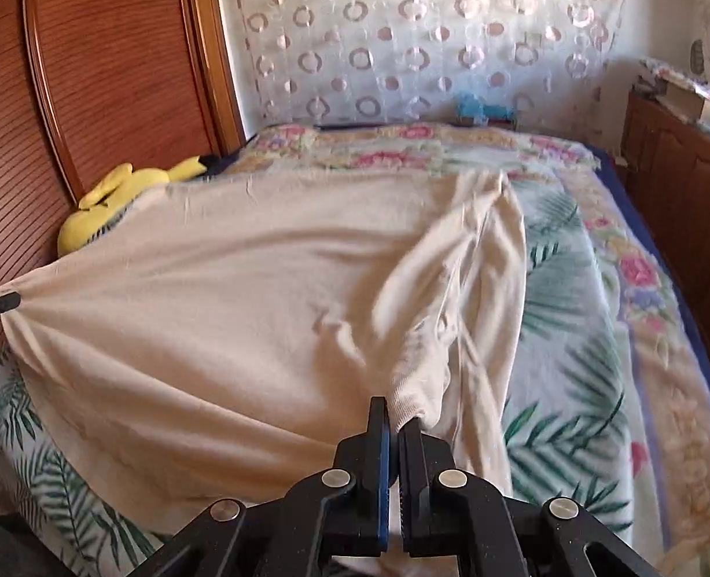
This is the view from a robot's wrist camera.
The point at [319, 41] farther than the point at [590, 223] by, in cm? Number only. 95
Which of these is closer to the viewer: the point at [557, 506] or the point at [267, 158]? point at [557, 506]
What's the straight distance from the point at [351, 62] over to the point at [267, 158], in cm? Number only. 96
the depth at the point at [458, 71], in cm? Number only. 168
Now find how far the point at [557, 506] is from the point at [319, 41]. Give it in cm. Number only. 227
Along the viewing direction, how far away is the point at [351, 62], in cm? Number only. 180
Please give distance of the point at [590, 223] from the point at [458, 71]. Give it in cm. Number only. 137
